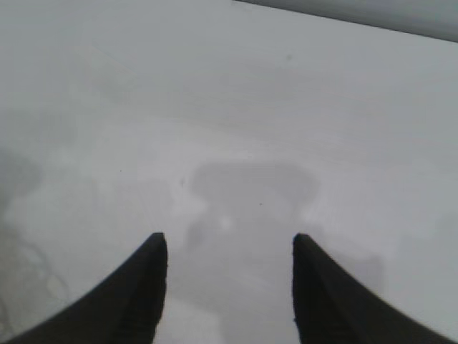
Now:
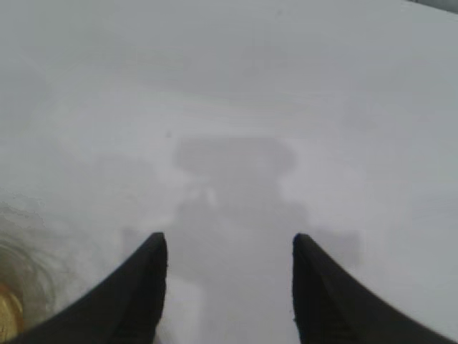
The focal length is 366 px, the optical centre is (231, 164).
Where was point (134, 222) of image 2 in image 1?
hidden
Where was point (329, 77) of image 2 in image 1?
[349, 117]
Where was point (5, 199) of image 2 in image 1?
[21, 253]
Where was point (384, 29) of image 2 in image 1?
[404, 65]
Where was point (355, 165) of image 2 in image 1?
[382, 209]
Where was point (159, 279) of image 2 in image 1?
on the gripper
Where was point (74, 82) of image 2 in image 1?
[91, 131]
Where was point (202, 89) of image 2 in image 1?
[219, 134]
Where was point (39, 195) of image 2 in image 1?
[55, 248]
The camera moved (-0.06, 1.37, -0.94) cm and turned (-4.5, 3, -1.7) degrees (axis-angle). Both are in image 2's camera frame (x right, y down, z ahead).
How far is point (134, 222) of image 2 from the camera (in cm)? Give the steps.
In image 1: hidden, so can't triangulate
Estimated depth ~ 28.4 cm
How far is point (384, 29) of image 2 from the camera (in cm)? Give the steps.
In image 1: (404, 65)
Lens distortion: small
Without the rotation = (404, 65) rotated by (4.5, -3, 1.7) degrees = (388, 41)
Disparity in y = 41 - 29 = 12 px
Pixels from centre = 41 - 164 = -123 px
Depth = (focal length * move down - pixels from centre * move ahead) / disparity = (366 * 1.37 - (-123) * (-0.94)) / 12 = (501.42 - 115.62) / 12 = 385.8 / 12 = 32.1 cm
